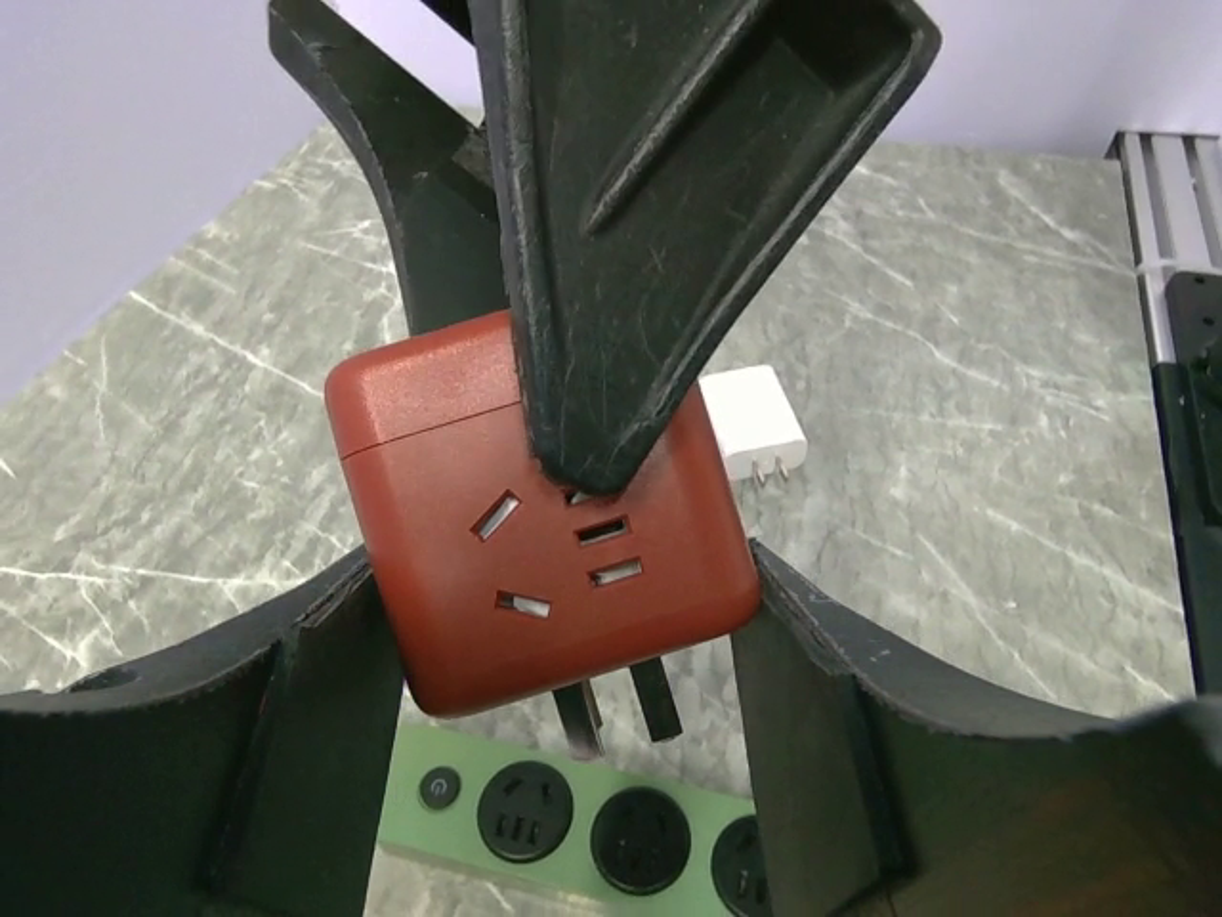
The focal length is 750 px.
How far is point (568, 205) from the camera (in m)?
0.095
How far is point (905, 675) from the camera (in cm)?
8.0
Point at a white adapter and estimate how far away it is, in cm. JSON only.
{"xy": [760, 440], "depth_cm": 39.2}
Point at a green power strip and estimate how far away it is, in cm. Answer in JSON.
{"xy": [440, 835], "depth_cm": 27.9}
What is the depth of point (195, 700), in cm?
7.0
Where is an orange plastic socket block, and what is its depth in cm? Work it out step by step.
Position in the image: (524, 587)
Edges: (486, 317), (595, 673)
Size in the image = √((595 - 486)² + (673 - 317)²) = 372 px
Physical size ≈ 5.5 cm
Distance from the camera = focal length · physical size / size in the image = 750 · 5.5 / 372 = 11.1 cm
